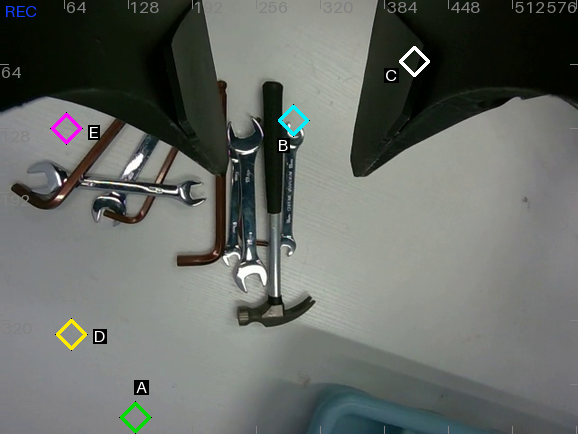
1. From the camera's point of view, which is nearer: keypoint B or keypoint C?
keypoint C
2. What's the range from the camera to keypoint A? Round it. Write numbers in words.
thirty-five centimetres
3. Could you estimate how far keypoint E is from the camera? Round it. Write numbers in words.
thirty-one centimetres
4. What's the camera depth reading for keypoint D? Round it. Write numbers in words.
thirty-three centimetres
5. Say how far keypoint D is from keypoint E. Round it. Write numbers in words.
nineteen centimetres
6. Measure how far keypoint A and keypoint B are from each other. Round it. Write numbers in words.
thirty-four centimetres
